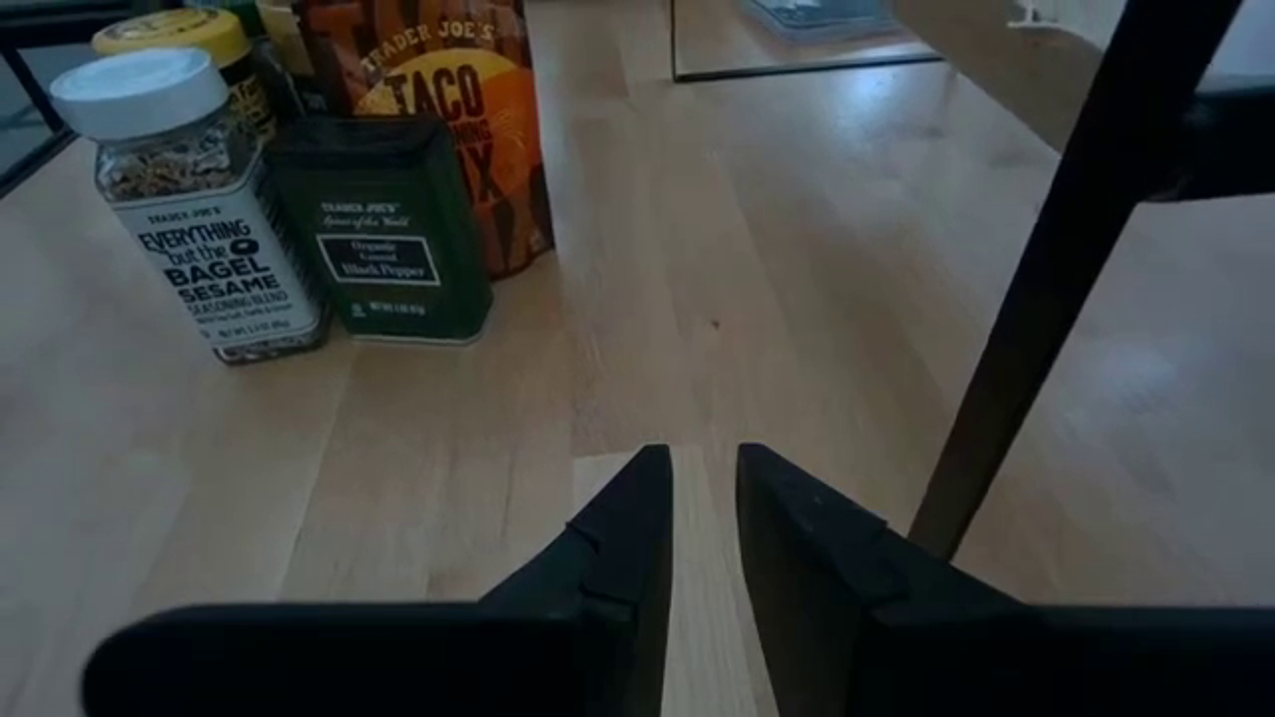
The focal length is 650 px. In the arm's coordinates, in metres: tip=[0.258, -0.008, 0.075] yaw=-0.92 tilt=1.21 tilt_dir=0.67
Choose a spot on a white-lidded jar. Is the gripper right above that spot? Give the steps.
White-lidded jar: at (180, 172)
Spot straight below the gripper: (700, 681)
Gap right in the picture ≈ -0.159 m
Gap up in the picture ≈ 0.124 m
Picture right, in the arm's axes = (cos(yaw), sin(yaw)) = (cos(-0.92), sin(-0.92)) = (0.606, -0.796)
Picture up, in the arm's axes = (-sin(yaw), cos(yaw)) = (0.796, 0.606)
Move = gap right × picture right + gap up × picture up = -0.159 × (0.606, -0.796) + 0.124 × (0.796, 0.606) = (0.002, 0.202) m
Goal = tip + move = (0.258, -0.008) + (0.002, 0.202) = (0.260, 0.194) m
Length of the move = √(0.002² + 0.202²) = 0.202 m
Lined up (within 0.02 m)? 0.202 ≥ 0.02, so no
